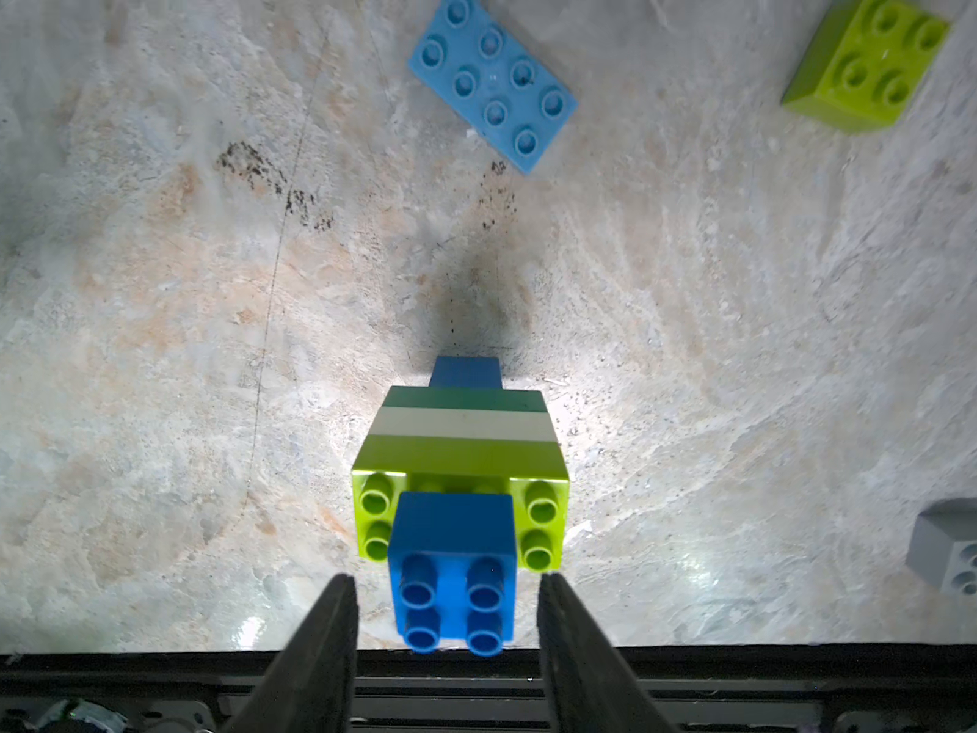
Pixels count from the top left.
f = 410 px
(1) If the photo were cut along a vertical line running between the lime square brick near (866, 67) and the green block near (457, 444), which piece would hold the lime square brick near (866, 67), the right or left one?
(A) left (B) right
Solution: B
(2) In the camera image, which way does the gripper travel when it goes straight from the green block near (457, 444) over to the lime square brick near (866, 67): right or left?
(A) left (B) right
Solution: B
